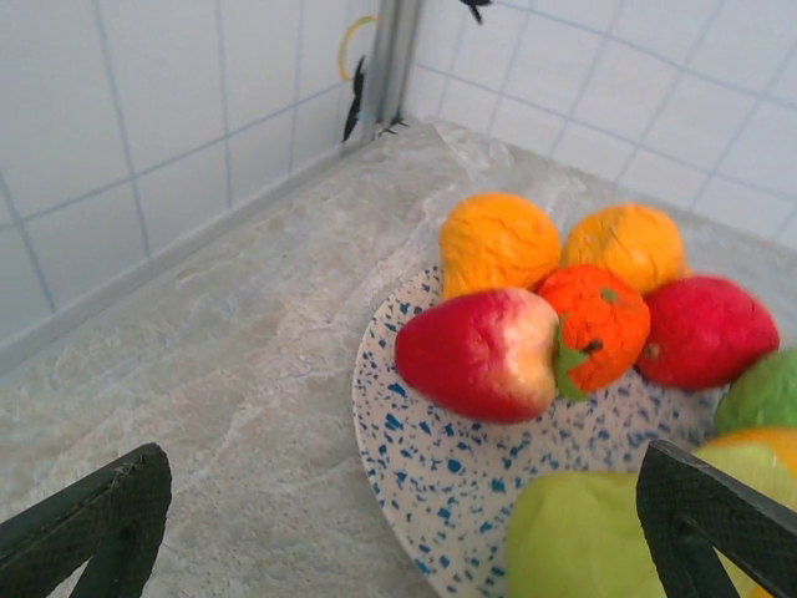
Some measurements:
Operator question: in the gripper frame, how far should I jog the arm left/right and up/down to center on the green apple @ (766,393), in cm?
Right by 15.8 cm, then down by 5.8 cm
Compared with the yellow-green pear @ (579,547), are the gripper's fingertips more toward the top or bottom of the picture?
Top
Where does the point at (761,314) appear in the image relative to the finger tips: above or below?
Above
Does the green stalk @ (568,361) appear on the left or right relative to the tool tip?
Right
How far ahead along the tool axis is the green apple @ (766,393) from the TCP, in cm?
Around 9.8 cm
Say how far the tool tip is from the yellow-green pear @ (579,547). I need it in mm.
Around 72 mm
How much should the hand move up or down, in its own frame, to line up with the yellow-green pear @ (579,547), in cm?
Down by 5.0 cm
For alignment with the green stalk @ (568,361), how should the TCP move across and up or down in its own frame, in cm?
Right by 6.6 cm, then down by 3.7 cm
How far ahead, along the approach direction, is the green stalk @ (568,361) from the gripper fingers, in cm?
Around 9.1 cm
